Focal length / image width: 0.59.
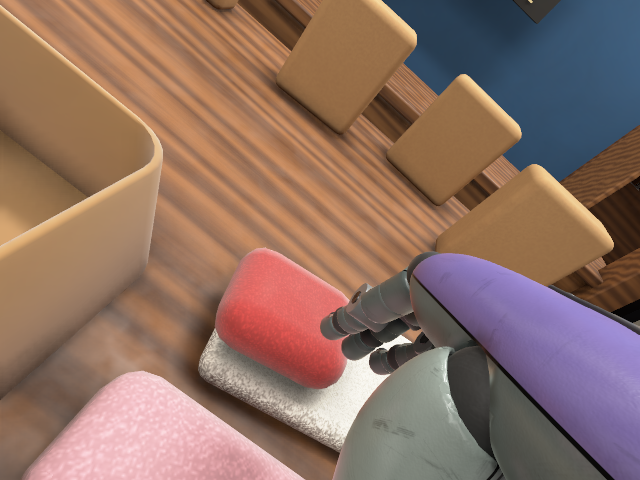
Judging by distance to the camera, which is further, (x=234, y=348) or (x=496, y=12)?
(x=496, y=12)

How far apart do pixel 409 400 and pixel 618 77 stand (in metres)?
3.071

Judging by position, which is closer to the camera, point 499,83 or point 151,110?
point 151,110

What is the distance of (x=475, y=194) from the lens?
1.531 metres

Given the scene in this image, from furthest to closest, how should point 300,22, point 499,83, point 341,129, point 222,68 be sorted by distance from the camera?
point 499,83
point 300,22
point 341,129
point 222,68

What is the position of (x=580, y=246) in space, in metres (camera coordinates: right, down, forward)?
(0.401, 0.010, 0.589)

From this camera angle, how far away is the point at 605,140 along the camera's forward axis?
2531mm

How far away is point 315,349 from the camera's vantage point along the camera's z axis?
11.78 inches

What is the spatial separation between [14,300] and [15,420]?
0.100m

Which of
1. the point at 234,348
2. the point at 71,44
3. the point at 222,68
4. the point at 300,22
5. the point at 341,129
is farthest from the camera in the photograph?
the point at 300,22

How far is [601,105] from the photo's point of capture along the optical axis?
8.000 ft

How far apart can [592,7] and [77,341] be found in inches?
116.66

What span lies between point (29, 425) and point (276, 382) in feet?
0.537

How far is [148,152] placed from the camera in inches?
10.43

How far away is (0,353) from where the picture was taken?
0.200 meters

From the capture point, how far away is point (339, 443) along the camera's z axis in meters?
0.327

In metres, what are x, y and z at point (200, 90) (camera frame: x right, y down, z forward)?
(-0.178, -0.222, 0.569)

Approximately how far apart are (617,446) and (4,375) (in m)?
0.278

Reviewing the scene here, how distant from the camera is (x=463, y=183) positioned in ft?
2.611

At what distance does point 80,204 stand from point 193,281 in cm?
17.8

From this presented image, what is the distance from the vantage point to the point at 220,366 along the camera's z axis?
11.75 inches

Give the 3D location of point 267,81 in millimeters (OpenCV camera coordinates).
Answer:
(-99, -300, 725)

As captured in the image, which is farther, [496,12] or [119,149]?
[496,12]
